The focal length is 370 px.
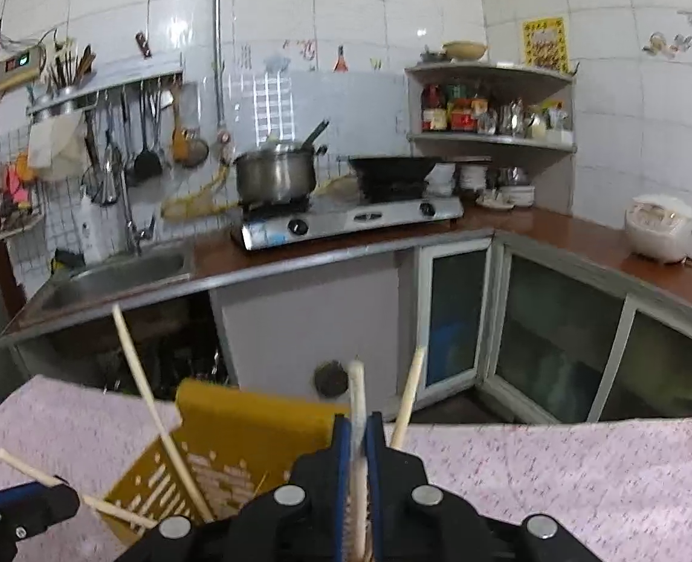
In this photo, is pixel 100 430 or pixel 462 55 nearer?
pixel 100 430

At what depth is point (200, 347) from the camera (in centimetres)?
130.9

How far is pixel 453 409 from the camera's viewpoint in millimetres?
1373

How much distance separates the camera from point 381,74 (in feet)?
4.765

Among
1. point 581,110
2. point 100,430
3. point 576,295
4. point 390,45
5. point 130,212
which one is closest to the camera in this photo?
point 100,430

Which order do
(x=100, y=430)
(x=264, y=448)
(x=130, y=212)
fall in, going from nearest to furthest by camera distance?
1. (x=264, y=448)
2. (x=100, y=430)
3. (x=130, y=212)

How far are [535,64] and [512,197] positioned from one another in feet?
2.279

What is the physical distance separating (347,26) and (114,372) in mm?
1668

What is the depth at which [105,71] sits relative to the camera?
38.50 inches

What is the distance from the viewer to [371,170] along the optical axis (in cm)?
121.1

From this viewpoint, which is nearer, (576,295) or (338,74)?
(576,295)

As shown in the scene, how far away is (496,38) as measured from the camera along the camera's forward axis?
152.7 centimetres

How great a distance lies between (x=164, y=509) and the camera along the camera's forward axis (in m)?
0.193

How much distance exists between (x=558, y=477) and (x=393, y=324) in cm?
95.4

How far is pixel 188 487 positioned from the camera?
205 mm

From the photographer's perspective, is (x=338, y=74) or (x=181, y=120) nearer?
(x=181, y=120)

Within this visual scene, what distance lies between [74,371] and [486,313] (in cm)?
143.7

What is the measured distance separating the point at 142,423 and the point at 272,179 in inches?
31.29

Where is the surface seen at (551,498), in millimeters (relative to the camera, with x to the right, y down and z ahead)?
(186, 190, 255)

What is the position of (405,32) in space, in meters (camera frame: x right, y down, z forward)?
(0.258, -1.159, 1.424)

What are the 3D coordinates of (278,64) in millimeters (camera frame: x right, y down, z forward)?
(-262, -856, 1266)

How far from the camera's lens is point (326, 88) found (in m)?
1.379

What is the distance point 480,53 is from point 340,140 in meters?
0.708
